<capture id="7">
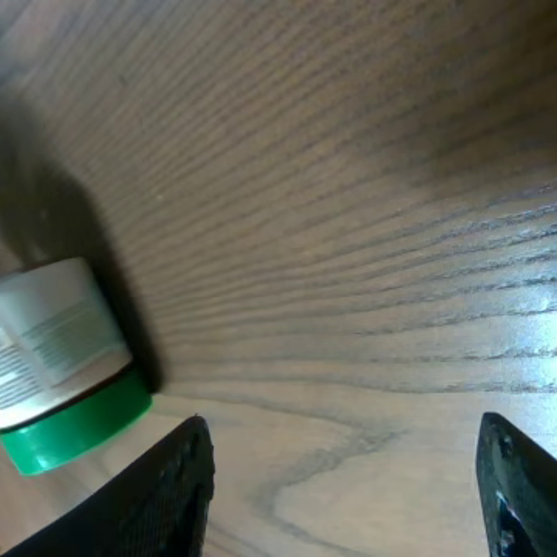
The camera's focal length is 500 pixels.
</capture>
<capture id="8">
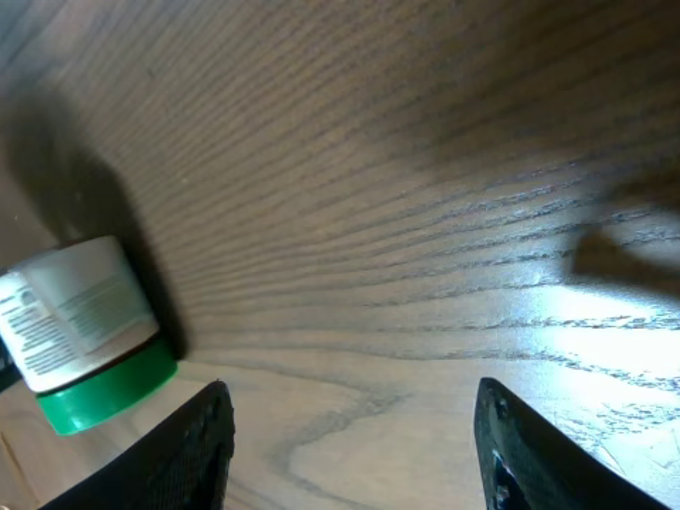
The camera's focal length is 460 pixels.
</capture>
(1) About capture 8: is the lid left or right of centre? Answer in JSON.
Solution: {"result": "left"}
